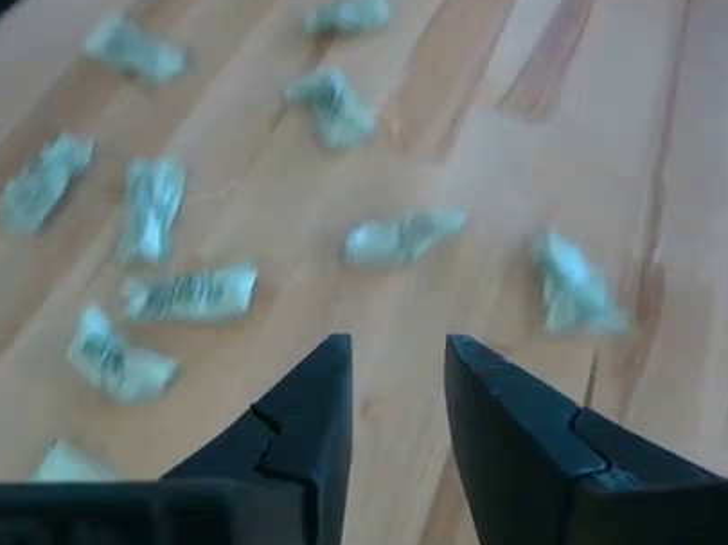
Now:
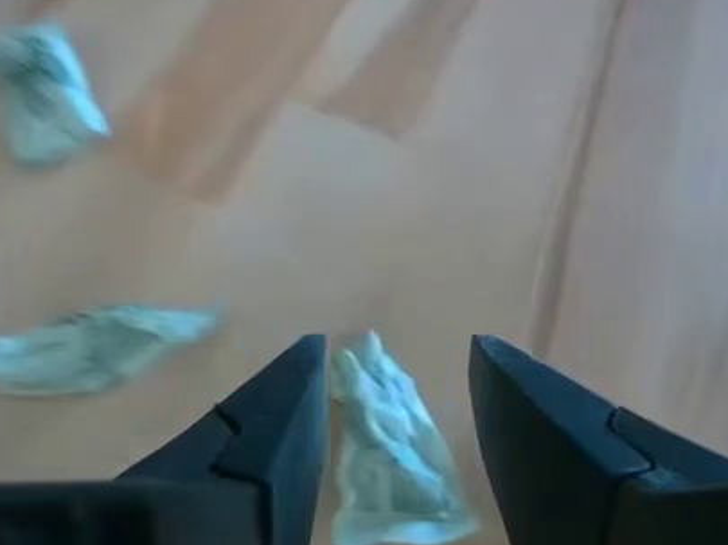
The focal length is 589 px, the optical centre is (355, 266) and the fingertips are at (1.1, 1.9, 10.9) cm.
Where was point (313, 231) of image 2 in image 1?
[501, 179]
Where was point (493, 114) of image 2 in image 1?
[602, 104]
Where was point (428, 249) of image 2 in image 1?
[571, 188]
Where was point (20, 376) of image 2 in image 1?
[366, 254]
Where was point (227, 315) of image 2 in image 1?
[468, 219]
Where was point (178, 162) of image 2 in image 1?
[415, 143]
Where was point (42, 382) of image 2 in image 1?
[378, 261]
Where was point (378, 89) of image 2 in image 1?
[527, 94]
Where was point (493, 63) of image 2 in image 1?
[599, 72]
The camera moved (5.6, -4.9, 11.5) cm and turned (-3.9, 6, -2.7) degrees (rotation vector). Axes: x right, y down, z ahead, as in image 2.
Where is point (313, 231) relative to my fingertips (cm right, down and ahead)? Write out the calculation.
Match in image 1: (501, 179)
Lens distortion: small
With the camera's turn undone = (501, 179) rotated by (3.9, -6, 2.7) degrees = (443, 145)
Shift in x = 443 − 313 = 130 px
Pixels from centre = 443 − 355 = 88 px
Depth = (focal length × move right − pixels from centre × move ahead) / shift = (589 × 5.6 − 88 × 11.5) / 130 = (3298.4 − 1012) / 130 = 2286.4 / 130 = 17.6 cm
Right of the camera = (x − centre x) × depth / focal length = (313 − 355) × 17.6 / 589 = -1.3 cm
Down from the camera = (y − centre y) × depth / focal length = (231 − 266) × 17.6 / 589 = -1.0 cm
Offset = (right, down, depth) − fingertips = (-1.3, -1.0, 17.6) − (1.1, 1.9, 10.9) = (-2.4, -2.9, 6.7) cm
Between the fingers? no
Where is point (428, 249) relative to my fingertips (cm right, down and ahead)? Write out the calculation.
Match in image 1: (571, 188)
Lens distortion: small
With the camera's turn undone = (571, 188) rotated by (3.9, -6, 2.7) degrees = (510, 159)
Shift in y = 159 − 249 = -90 px
Pixels from centre = 159 − 266 = -107 px
Depth = (focal length × move down − pixels from centre × move ahead) / shift = (589 × (-4.9) − (-107) × 11.5) / (-90) = (-2886.1 − (-1230.5)) / (-90) = -1655.6 / (-90) = 18.4 cm
Right of the camera = (x − centre x) × depth / focal length = (428 − 355) × 18.4 / 589 = 2.3 cm
Down from the camera = (y − centre y) × depth / focal length = (249 − 266) × 18.4 / 589 = -0.5 cm
Offset = (right, down, depth) − fingertips = (2.3, -0.5, 18.4) − (1.1, 1.9, 10.9) = (1.2, -2.4, 7.5) cm
Between the fingers? no
